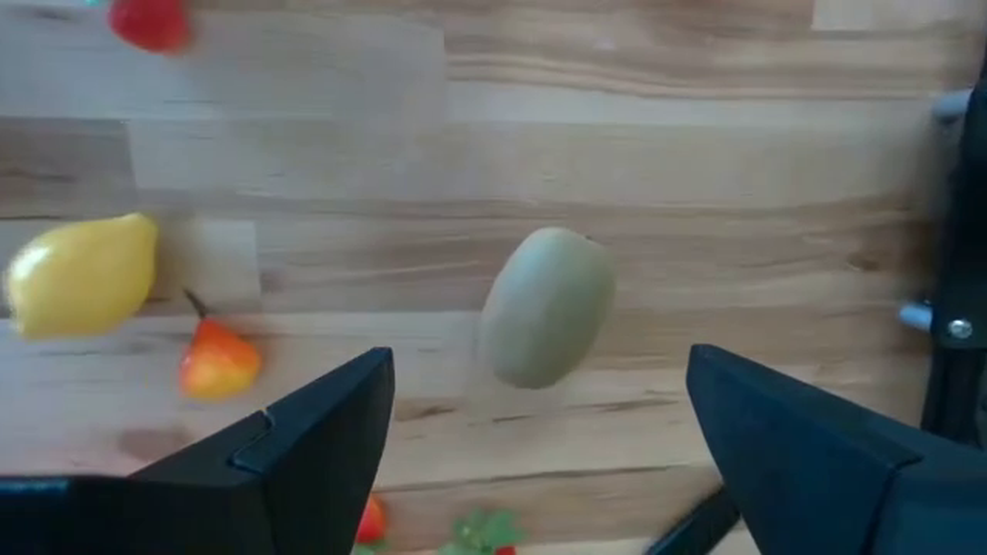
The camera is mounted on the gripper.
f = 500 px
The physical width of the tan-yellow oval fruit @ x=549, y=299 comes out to 5 centimetres.
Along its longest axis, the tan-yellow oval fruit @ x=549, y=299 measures 7 centimetres.
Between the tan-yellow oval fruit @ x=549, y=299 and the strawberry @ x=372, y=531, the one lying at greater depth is the strawberry.
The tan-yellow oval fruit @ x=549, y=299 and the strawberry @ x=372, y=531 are 15 centimetres apart.
